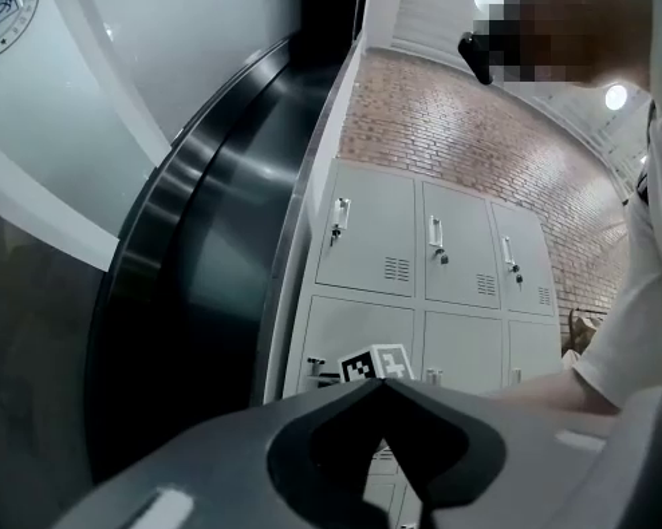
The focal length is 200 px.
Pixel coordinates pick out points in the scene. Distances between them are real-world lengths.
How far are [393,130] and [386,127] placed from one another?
5.1cm

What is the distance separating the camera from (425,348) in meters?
0.40

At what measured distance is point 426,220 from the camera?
0.51 metres

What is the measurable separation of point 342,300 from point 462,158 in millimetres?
1364

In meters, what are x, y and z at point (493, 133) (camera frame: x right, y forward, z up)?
(1.324, 1.234, 1.147)

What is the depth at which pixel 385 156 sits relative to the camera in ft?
3.74

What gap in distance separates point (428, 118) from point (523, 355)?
1.65 metres

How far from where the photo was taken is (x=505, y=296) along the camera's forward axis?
43.1cm

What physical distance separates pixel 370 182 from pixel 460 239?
0.974ft

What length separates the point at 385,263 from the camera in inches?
18.41

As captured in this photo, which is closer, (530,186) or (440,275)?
(440,275)

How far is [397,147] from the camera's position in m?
1.16

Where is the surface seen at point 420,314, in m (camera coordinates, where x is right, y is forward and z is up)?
(0.203, 0.425, -0.112)

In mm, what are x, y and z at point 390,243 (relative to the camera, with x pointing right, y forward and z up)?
(147, 486, 55)

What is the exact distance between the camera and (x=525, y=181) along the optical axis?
3.503 ft

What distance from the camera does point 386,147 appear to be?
3.816 ft

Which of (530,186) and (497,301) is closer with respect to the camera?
(497,301)

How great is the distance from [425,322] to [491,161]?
4.803 feet

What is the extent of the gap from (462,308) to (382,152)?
1.09 metres

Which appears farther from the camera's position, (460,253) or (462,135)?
(462,135)

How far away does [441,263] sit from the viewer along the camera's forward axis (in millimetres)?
463
